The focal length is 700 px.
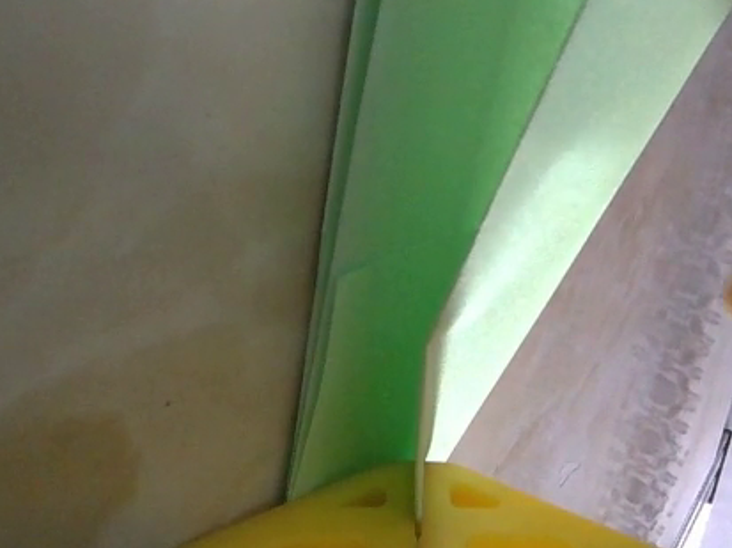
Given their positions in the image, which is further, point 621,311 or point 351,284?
point 621,311

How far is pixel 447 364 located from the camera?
0.100 meters

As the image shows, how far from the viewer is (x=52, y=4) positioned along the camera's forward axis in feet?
0.149

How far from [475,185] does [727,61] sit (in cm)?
17.1

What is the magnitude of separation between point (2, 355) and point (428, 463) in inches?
2.07

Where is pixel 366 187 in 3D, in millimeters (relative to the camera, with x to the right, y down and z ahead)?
(0, -9, 74)

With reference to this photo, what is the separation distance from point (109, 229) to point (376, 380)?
4.0cm

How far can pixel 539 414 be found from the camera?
15.2cm

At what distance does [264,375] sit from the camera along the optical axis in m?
0.073

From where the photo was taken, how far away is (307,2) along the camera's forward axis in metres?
0.063

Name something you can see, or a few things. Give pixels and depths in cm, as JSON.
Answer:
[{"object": "folded light green paper", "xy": [514, 77], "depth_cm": 7.8}]

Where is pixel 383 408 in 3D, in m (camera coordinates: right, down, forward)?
(0.002, 0.016, 0.087)

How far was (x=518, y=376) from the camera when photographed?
0.442 feet

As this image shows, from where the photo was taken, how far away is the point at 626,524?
0.290 m

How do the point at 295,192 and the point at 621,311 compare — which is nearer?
the point at 295,192

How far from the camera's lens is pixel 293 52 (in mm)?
63

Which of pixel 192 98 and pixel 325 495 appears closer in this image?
pixel 192 98

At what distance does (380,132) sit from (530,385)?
85 millimetres
